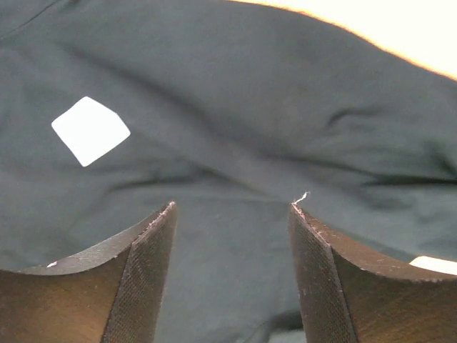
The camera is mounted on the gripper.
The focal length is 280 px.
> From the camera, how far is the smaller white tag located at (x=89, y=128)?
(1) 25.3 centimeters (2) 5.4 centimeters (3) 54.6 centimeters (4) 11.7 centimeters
(1) 25.3 centimeters
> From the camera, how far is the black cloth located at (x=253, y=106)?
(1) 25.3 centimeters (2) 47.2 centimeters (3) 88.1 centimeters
(1) 25.3 centimeters
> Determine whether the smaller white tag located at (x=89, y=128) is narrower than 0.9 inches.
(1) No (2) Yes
(1) No
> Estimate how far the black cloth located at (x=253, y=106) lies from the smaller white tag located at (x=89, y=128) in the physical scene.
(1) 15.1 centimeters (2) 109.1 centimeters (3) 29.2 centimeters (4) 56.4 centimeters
(1) 15.1 centimeters
